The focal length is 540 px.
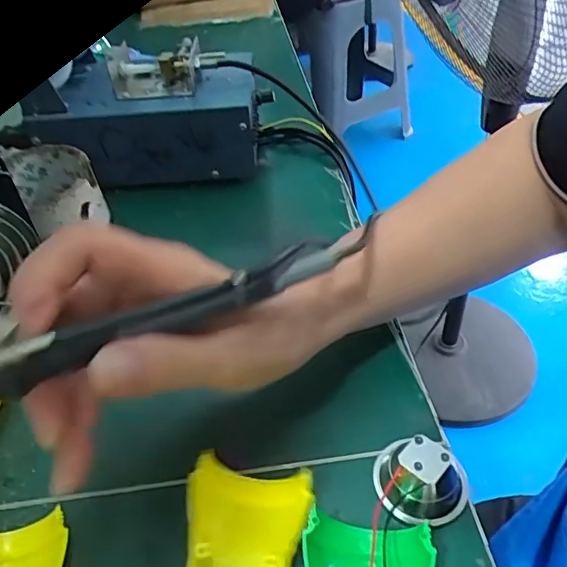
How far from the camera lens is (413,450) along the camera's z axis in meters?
0.249

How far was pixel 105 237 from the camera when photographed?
0.200 meters

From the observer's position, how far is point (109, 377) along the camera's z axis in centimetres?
18.3

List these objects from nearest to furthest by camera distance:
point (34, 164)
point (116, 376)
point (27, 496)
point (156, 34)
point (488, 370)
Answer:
point (116, 376) → point (27, 496) → point (34, 164) → point (156, 34) → point (488, 370)

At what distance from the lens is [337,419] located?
294mm

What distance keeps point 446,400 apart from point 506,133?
805 mm

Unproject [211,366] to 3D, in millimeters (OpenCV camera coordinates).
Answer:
(-28, 32, 211)

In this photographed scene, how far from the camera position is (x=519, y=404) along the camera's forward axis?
3.731 feet

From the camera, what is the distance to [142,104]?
0.410 metres

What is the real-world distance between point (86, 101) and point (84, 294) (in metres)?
0.275

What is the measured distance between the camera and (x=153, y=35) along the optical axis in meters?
0.728

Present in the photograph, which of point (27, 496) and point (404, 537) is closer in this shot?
point (404, 537)

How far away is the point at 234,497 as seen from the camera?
245 mm

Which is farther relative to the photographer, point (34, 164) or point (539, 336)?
point (539, 336)

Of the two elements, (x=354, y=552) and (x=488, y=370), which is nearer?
(x=354, y=552)

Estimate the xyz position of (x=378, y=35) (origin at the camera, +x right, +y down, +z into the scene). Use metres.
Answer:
(0.407, -1.060, 2.300)

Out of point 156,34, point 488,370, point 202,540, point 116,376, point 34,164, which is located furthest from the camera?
point 488,370

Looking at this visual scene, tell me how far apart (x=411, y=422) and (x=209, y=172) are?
0.262 meters

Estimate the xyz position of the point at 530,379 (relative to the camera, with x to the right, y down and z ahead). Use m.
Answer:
(0.525, 0.205, 1.145)

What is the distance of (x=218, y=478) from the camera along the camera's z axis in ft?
0.804

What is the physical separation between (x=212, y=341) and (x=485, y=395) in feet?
3.311

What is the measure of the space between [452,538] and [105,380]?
0.170 m

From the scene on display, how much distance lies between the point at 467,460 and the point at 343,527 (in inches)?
37.12
